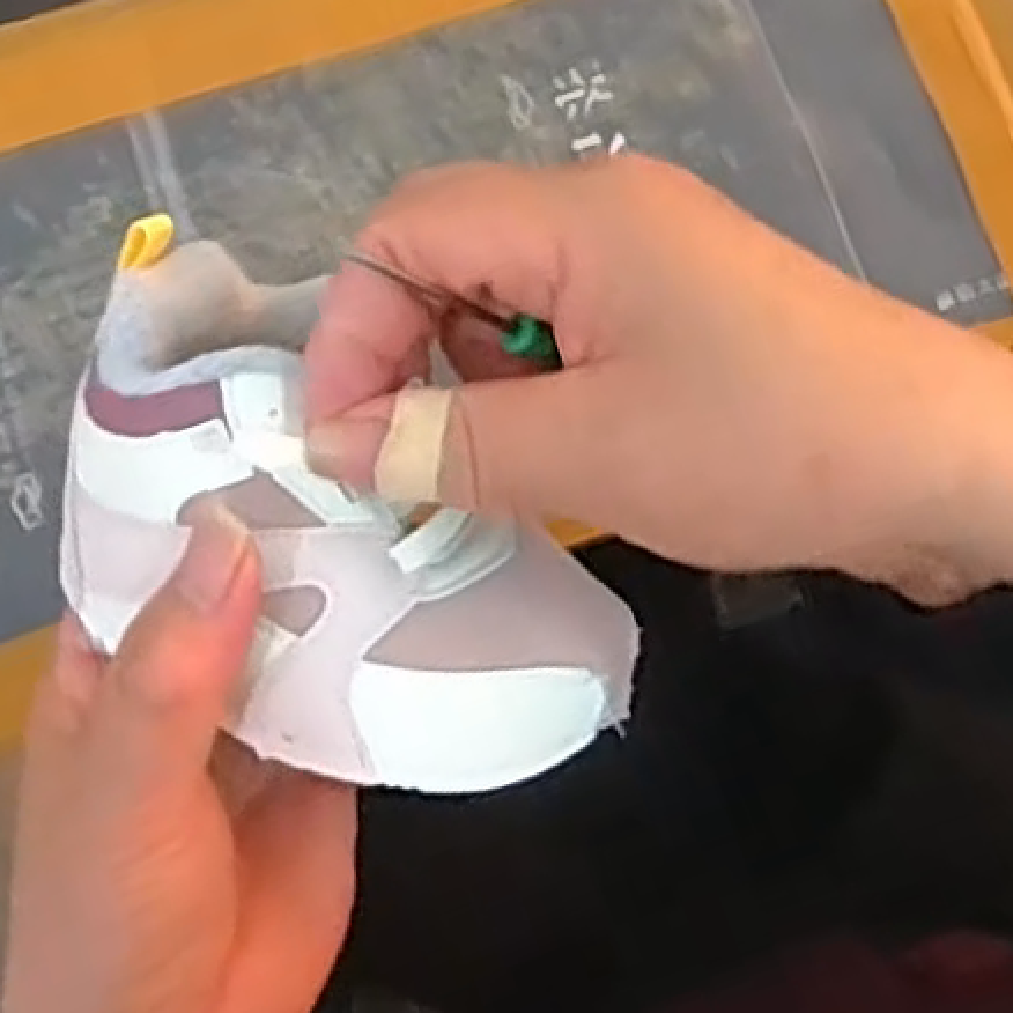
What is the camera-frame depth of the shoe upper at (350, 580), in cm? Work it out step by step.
Edge pixels: (121, 242), (586, 748)
Physical span parallel to the image plane: about 14.4 cm
Span in the image = sqrt((586 - 121)^2 + (748 - 242)^2) = 687 px
Focal length: about 1370 px
Depth = focal length * physical span / span in the image = 1370 * 14.4 / 687 = 28.7 cm
